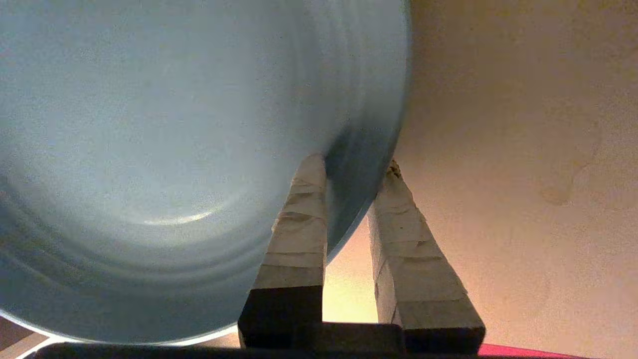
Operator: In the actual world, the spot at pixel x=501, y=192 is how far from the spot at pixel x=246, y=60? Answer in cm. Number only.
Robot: 11.6
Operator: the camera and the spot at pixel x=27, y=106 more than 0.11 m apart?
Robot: yes
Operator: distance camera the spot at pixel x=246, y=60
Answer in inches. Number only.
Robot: 5.5
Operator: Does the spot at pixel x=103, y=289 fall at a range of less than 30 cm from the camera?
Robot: yes
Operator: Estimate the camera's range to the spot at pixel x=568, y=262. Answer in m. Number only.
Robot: 0.117
